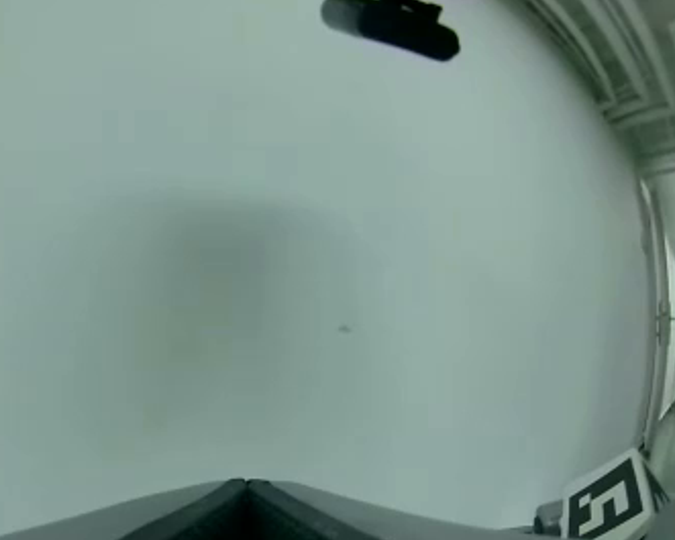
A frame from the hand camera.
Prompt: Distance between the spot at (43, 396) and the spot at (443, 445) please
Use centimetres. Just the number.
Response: 66.2

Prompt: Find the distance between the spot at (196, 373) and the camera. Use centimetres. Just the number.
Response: 33.5

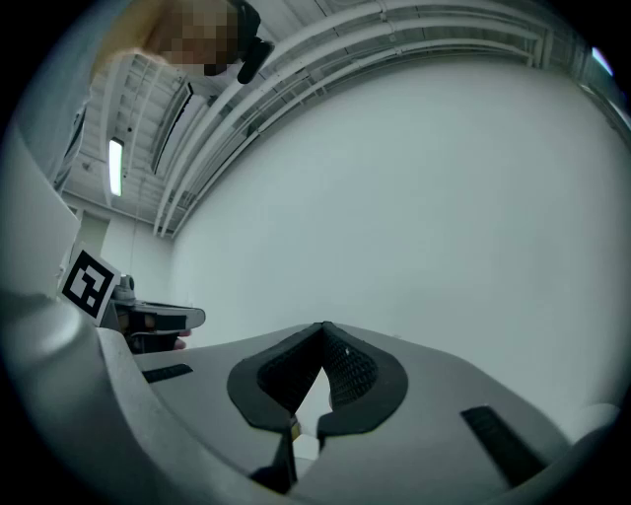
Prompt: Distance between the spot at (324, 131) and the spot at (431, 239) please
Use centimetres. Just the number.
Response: 79.7

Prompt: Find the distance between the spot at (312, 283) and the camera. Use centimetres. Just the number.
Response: 50.7

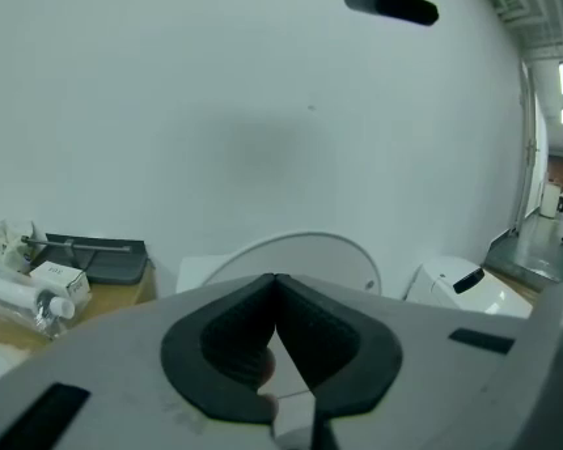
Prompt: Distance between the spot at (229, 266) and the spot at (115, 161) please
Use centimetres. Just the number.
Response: 33.9

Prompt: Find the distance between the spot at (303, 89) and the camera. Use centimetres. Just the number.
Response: 38.7

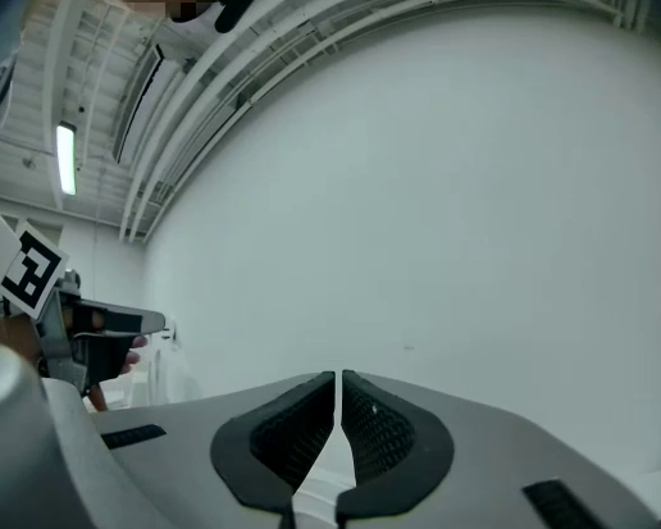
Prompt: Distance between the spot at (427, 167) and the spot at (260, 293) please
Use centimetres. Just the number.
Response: 71.1

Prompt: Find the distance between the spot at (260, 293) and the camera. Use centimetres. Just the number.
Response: 72.7

